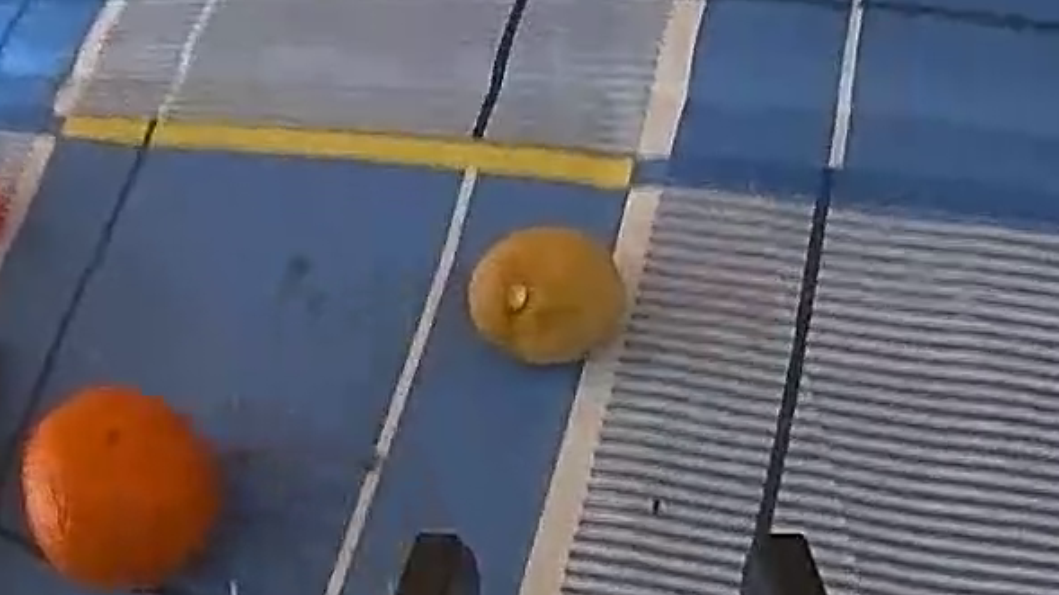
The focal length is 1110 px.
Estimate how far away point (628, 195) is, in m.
0.23
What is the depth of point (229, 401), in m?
0.22
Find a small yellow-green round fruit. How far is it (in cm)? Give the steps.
Location: (545, 292)
Endpoints: (468, 295), (624, 295)
Span in pixels = 624 - 468 = 156 px
True span ≈ 2.9 cm
Distance = focal length × true span / span in pixels = 1110 × 2.9 / 156 = 20.6 cm
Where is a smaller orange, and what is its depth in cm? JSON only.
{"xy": [115, 471], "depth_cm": 18.6}
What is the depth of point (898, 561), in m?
0.18
